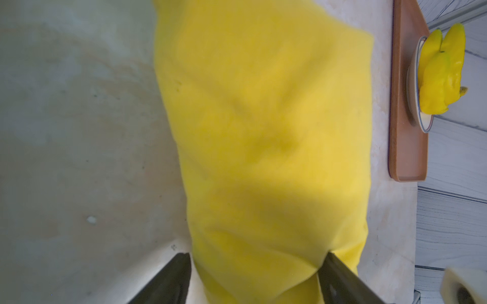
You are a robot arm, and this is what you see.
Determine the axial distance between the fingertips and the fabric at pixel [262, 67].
About 0.7 centimetres
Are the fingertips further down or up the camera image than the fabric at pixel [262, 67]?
Down
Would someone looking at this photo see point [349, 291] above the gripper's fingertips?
No
